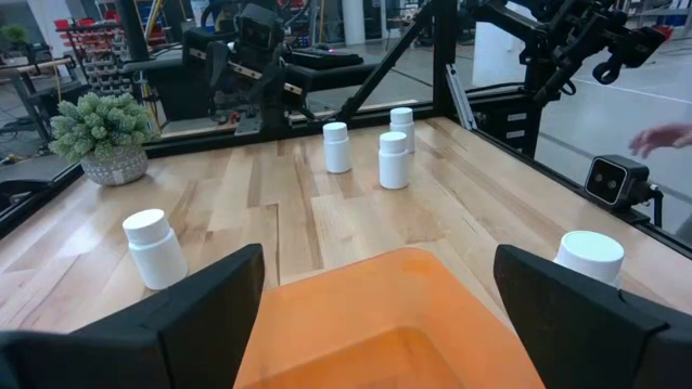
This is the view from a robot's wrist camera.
> Need to know if the point at x=367, y=21 is further from the camera than the basket at x=379, y=314. (Y/N)
Y
> does the point at x=14, y=121 exceed 200 centimeters in distance from the camera
(Y/N)
Y
> How far is it from the basket at x=379, y=314 over to the point at x=107, y=118?
51.7 centimeters
> The point at x=107, y=118 vs the point at x=627, y=171, which is nearer the lens?
The point at x=627, y=171
> does the point at x=306, y=331 sit closer to the lens than the point at x=641, y=166 does
(Y/N)
Y
> Estimate depth: the point at x=184, y=59.
53.3 centimeters
> how far is the point at x=306, y=331 from the point at x=641, y=166 in real life
38.3 centimeters
